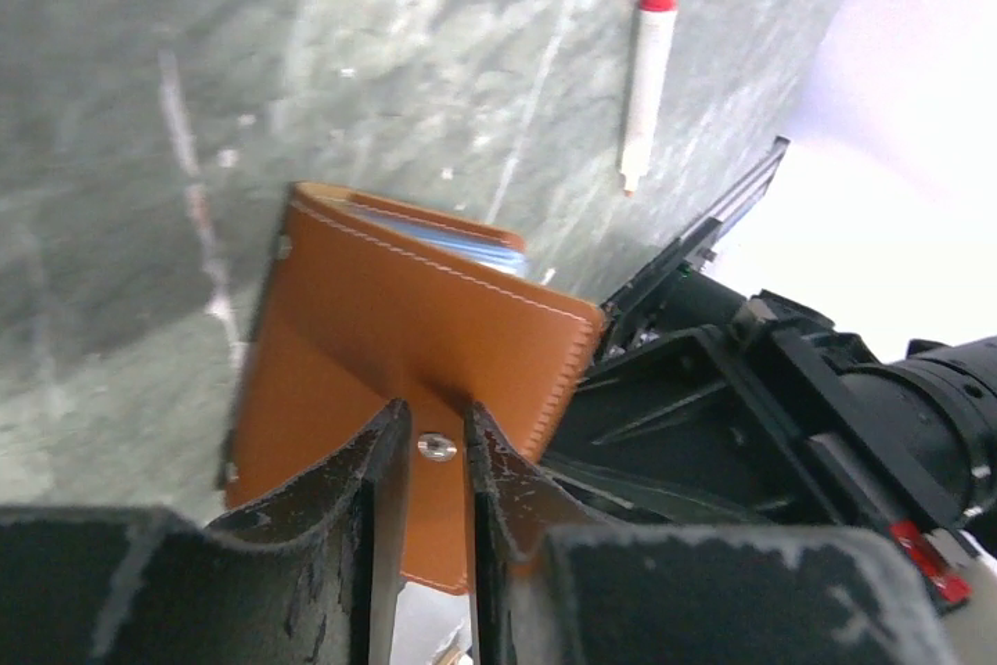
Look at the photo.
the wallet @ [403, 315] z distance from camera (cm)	14.6
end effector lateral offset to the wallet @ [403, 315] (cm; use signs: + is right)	-0.8
